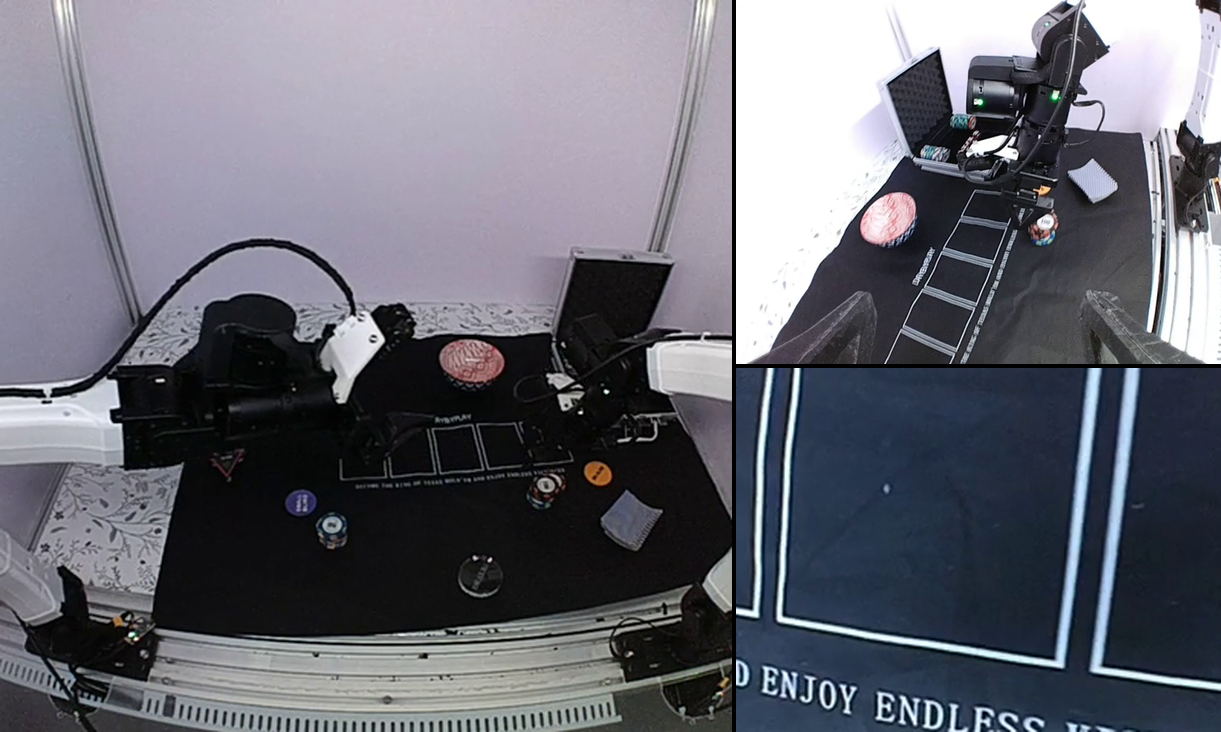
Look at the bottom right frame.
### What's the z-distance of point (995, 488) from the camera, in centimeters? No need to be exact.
It's about 14 cm away.

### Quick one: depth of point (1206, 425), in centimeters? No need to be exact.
12 cm or so.

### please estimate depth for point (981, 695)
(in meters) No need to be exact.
I'd estimate 0.14 m.

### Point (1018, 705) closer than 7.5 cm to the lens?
no

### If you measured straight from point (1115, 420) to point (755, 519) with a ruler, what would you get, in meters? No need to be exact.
That's roughly 0.09 m.

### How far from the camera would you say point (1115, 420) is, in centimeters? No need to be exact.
Around 13 cm.

